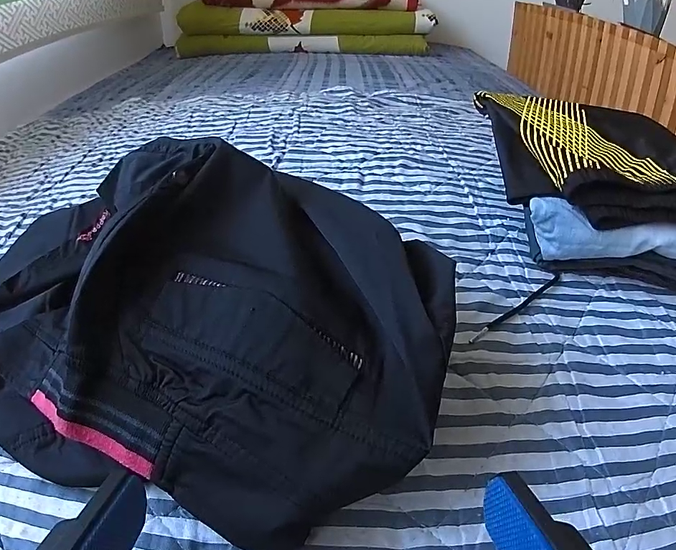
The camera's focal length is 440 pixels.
Calculate the distance from pixel x=649, y=314 to pixel x=318, y=16. Answer in centimetres. Tell me briefly.
Answer: Straight line: 145.6 cm.
What distance separates pixel x=344, y=318 from the camera? Answer in centimetres. Tell me briefly.
Answer: Somewhere near 23.2 cm.
Would you say pixel x=501, y=395 or pixel x=610, y=526 is farther from the camera? Tell me briefly.
Answer: Pixel x=501, y=395 lies farther out.
Give me the depth of pixel x=649, y=314. Answer in centimetres. Tell me briefly.
Answer: It's roughly 36.5 cm from the lens.
Measure the straight-line distance from pixel x=501, y=395 to pixel x=610, y=526. Answer in centimetres. Tell me briefly.
Answer: Roughly 12.1 cm in a straight line.
Looking at this photo, what's the depth of pixel x=219, y=357? Answer in centimetres. Tell me briefly.
Answer: Roughly 21.4 cm from the viewpoint.
